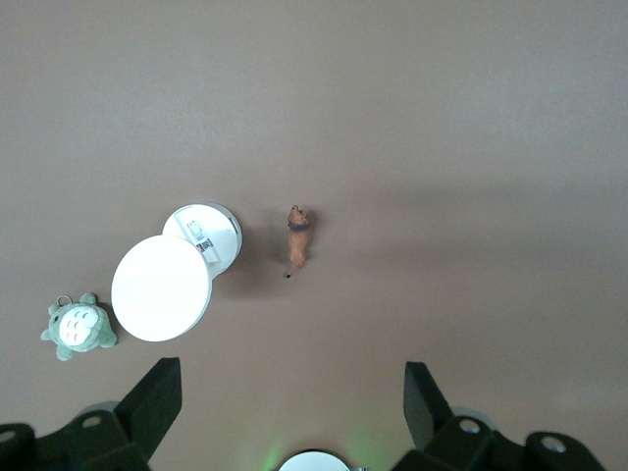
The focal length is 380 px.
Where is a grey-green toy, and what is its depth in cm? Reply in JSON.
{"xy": [79, 328], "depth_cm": 59.1}
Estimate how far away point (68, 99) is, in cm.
57.5
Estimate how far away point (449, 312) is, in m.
0.651
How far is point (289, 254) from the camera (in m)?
0.584
